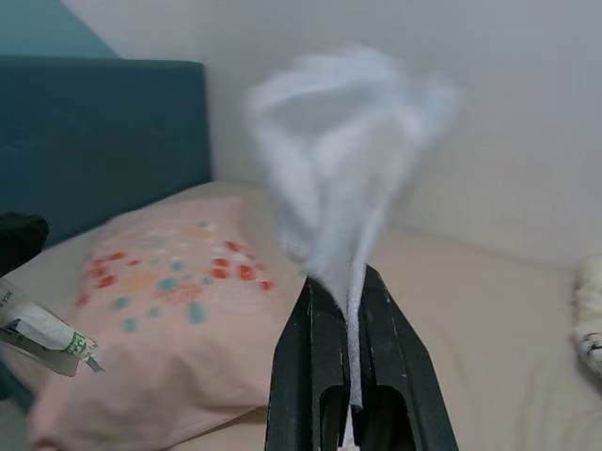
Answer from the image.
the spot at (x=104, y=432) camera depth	0.477 m
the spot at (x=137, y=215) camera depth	0.889 m
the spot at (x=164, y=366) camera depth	0.497 m
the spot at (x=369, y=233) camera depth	0.089 m
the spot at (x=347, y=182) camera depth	0.099 m
